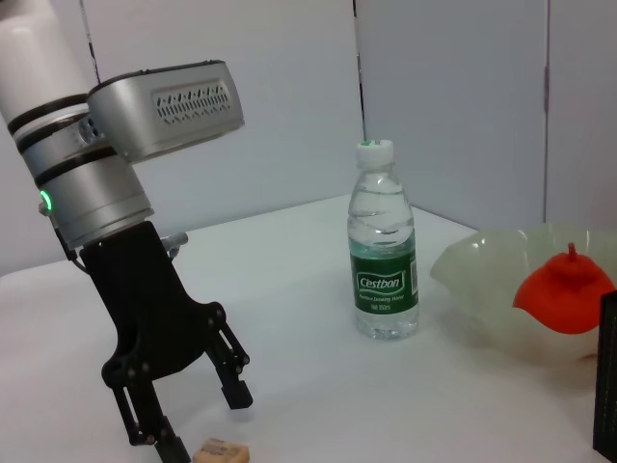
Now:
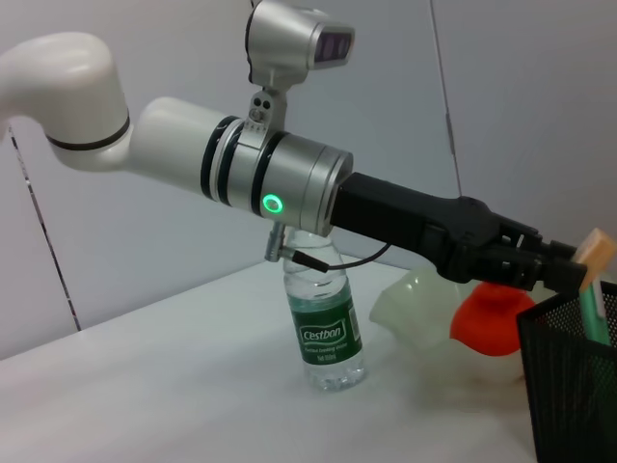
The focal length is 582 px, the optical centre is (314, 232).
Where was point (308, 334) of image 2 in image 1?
[365, 281]
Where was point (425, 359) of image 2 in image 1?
[484, 324]
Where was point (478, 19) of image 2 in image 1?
out of view
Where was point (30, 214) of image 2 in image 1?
hidden
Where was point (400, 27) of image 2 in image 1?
out of view
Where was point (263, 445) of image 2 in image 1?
[306, 383]
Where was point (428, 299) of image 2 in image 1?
[494, 262]
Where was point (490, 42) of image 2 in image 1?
out of view
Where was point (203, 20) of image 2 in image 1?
out of view
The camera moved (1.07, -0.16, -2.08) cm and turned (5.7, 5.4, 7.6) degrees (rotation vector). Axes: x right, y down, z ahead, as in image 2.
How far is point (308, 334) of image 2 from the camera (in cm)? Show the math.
In image 1: (365, 281)
Lens distortion: small
Without the rotation = (365, 281) rotated by (-5.7, -5.4, -7.6) degrees = (320, 336)
Parallax in x = 320 - 308 = 12 px
Pixels from centre = 320 - 314 = 6 px
Depth = (focal length · move right - pixels from centre · move ahead) / parallax = (582 · 1.07 - 6 · (-2.08)) / 12 = (622.74 - (-12.48)) / 12 = 635.22 / 12 = 52.9 cm
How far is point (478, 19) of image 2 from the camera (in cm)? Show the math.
In image 1: out of view, so can't triangulate
Estimated depth ≈ 58.8 cm
